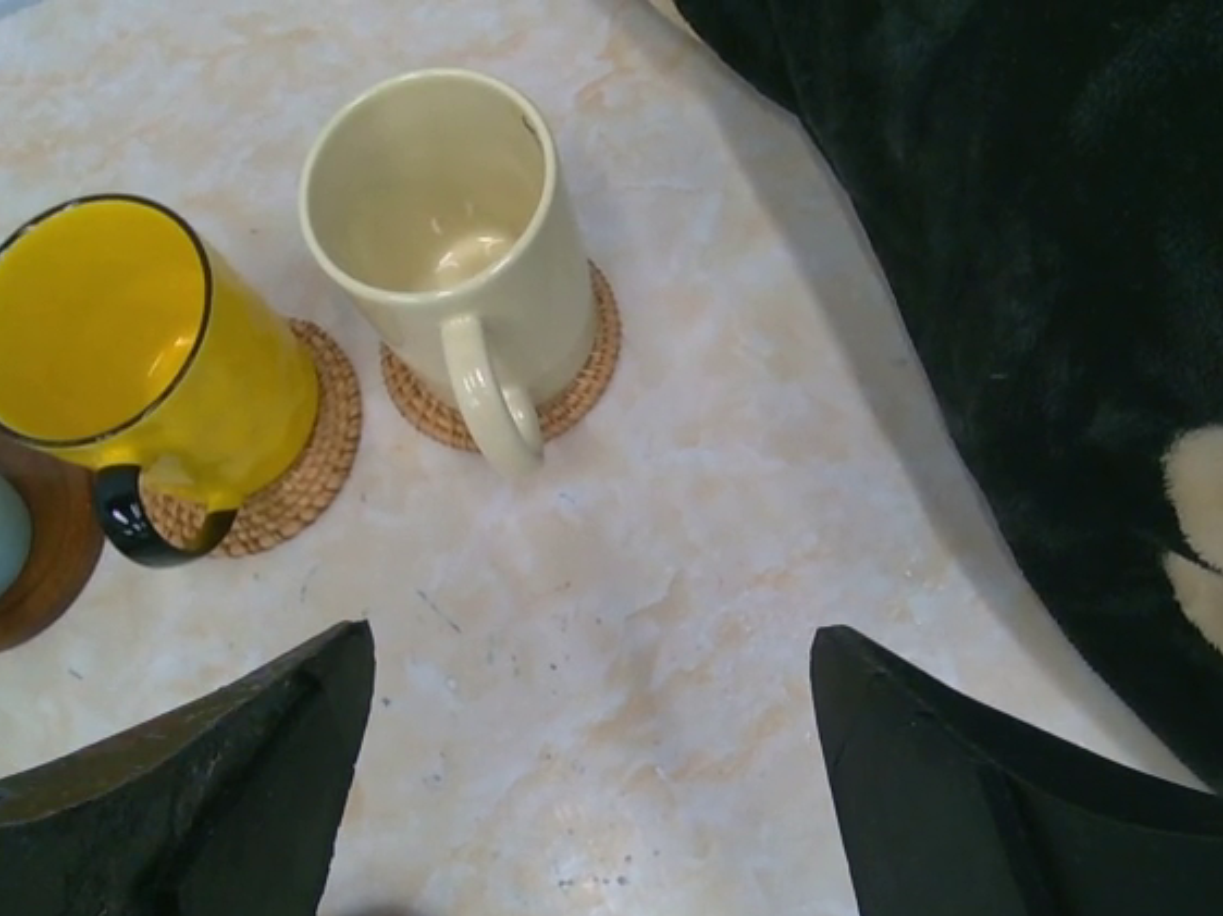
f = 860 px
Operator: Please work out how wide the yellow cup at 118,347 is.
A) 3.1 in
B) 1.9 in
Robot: A)
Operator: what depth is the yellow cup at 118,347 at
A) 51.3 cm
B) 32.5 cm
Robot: B)
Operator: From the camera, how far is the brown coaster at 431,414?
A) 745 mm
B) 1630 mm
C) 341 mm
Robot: C)
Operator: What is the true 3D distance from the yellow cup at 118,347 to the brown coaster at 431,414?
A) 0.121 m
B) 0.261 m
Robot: A)
